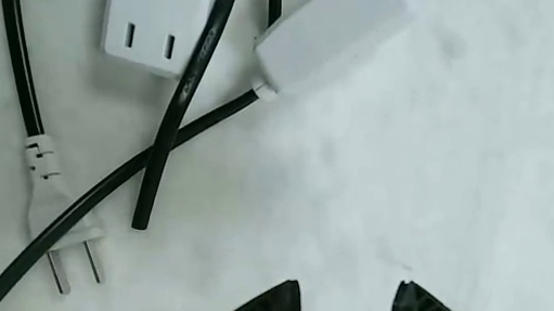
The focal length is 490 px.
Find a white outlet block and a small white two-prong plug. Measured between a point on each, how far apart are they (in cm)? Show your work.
White outlet block: pixel (155, 13), depth ≈ 15.7 cm
Small white two-prong plug: pixel (52, 197), depth ≈ 17.1 cm
Offset in the image plane ≈ 7.0 cm
Depth offset = 17.1 − 15.7 = 1.4 cm
Straight-line distance = √(offset in the image plane² + depth offset²) = √(7.0² + 1.4²) = 7.1 cm
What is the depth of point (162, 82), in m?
0.17
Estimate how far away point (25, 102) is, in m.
0.16
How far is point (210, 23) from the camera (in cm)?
15.4
